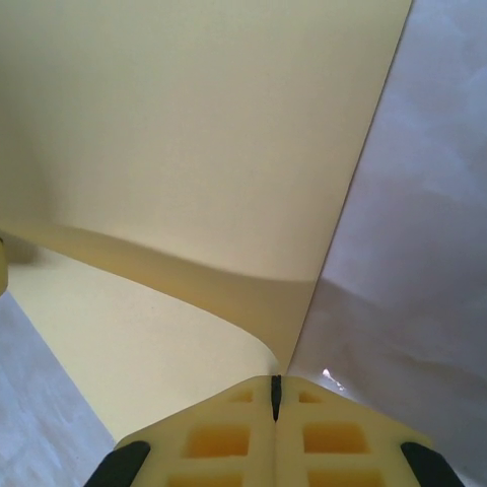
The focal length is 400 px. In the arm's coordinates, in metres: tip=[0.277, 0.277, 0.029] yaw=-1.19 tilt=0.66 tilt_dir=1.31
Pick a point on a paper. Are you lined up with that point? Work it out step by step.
Paper: at (184, 142)
Spot straight below the gripper: (313, 372)
Gap right in the image ≈ -0.041 m
Gap up in the image ≈ 0.065 m
Image right, in the arm's axes = (cos(yaw), sin(yaw)) = (cos(-1.19), sin(-1.19)) = (0.372, -0.928)
Image up, in the arm's axes = (-sin(yaw), cos(yaw)) = (0.928, 0.372)
Move = gap right × image right + gap up × image up = -0.041 × (0.372, -0.928) + 0.065 × (0.928, 0.372) = (0.045, 0.062) m
New position = tip + move = (0.277, 0.277) + (0.045, 0.062) = (0.322, 0.339) m
Distance to move = √(0.045² + 0.062²) = 0.077 m
Lined up (within 0.02 m)? 0.077 ≥ 0.02, so no
